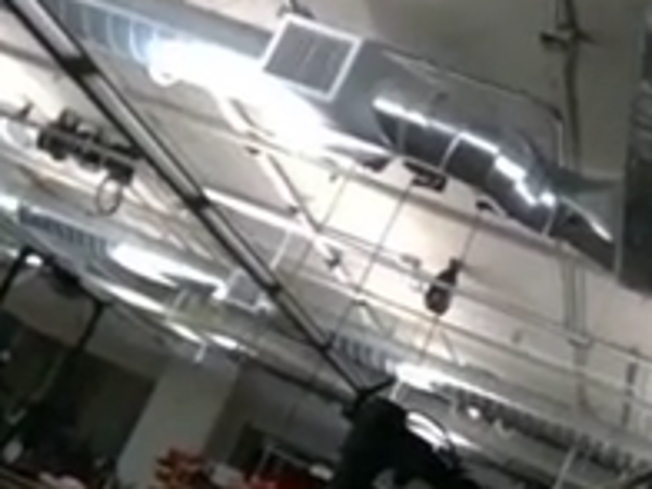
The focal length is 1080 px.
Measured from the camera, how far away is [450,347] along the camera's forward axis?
4772 millimetres

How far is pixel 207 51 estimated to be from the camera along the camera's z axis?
3.432 meters

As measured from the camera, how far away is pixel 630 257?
330.2 centimetres

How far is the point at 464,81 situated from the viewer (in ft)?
11.073

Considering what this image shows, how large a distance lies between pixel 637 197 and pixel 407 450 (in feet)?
6.558

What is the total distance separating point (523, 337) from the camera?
4.626m

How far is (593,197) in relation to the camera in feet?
10.949

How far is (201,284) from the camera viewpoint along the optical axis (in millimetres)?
4764

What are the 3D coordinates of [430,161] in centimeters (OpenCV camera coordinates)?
(32.8, -25.0, 332.7)

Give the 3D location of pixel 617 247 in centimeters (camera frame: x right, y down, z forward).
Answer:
(92.2, 0.9, 334.4)

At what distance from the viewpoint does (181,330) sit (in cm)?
466.8

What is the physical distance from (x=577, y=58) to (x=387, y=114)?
58.2cm

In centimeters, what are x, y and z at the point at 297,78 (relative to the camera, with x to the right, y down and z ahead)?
(-7.2, -48.7, 330.7)

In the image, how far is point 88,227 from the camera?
4.820 m
